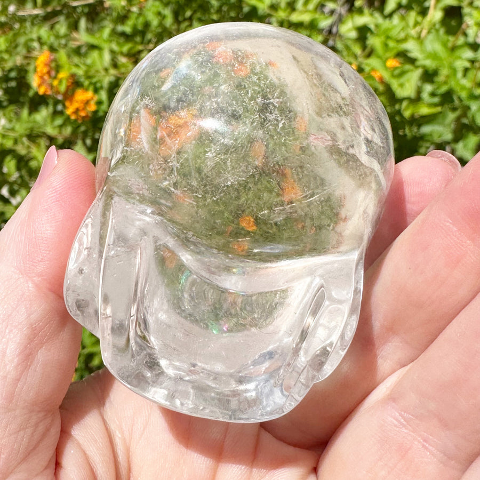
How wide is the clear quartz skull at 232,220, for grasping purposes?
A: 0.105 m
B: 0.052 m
B: 0.052 m
